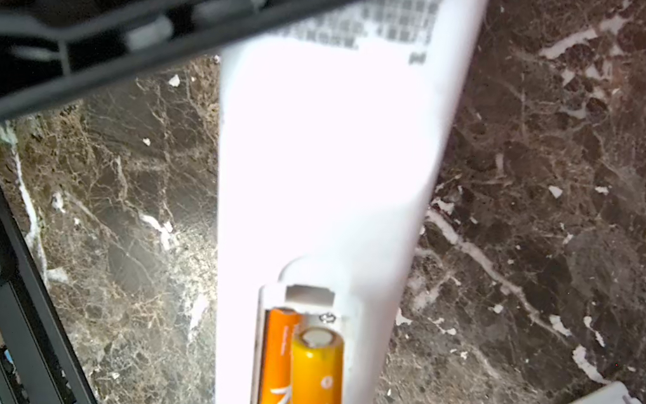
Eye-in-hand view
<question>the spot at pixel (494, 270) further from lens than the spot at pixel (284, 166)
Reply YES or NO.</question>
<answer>YES</answer>
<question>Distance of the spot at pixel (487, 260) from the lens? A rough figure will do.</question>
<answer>approx. 21 cm</answer>
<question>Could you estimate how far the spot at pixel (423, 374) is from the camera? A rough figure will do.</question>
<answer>approx. 21 cm</answer>
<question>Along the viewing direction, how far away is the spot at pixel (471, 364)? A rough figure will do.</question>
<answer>approx. 21 cm</answer>
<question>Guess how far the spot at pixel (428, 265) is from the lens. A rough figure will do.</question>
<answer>approx. 22 cm</answer>
